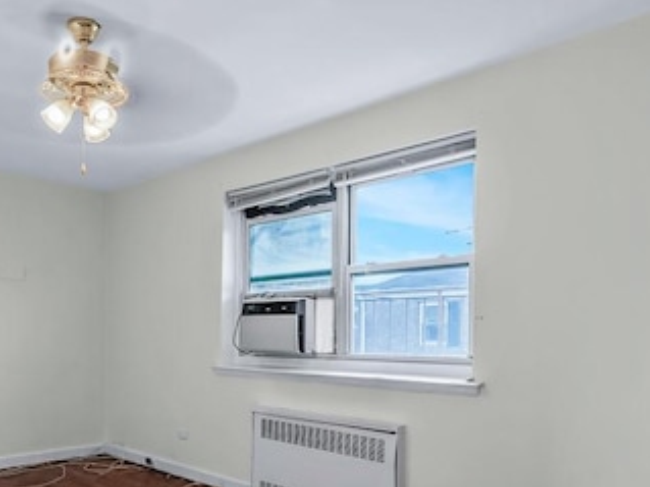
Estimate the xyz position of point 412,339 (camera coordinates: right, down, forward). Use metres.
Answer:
(0.48, 0.56, 3.37)

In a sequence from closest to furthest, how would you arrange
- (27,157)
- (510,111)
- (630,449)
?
(630,449), (510,111), (27,157)

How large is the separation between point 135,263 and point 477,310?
2.98 m

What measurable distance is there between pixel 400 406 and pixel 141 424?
2469mm

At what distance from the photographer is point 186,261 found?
441cm

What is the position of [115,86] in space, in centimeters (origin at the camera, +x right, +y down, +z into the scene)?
(-92, -66, 256)

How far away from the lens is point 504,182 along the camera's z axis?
119 inches

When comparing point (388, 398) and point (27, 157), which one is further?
point (27, 157)

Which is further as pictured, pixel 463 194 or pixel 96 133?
pixel 463 194

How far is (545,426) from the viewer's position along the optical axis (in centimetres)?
270

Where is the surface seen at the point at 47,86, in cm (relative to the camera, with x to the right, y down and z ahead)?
(-118, -65, 247)

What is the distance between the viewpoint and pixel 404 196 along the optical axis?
3.56 meters

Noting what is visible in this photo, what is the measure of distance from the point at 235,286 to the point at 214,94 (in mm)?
1466

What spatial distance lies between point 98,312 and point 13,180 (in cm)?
131

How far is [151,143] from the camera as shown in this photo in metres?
3.94

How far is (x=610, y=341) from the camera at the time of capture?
8.59 feet

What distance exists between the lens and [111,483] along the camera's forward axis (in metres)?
3.91

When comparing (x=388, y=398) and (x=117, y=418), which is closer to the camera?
(x=388, y=398)

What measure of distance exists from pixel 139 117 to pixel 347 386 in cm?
198

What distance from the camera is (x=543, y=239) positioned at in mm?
2872

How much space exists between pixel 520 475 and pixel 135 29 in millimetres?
2603

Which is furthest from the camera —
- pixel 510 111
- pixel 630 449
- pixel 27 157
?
pixel 27 157

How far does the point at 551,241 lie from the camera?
9.34 feet
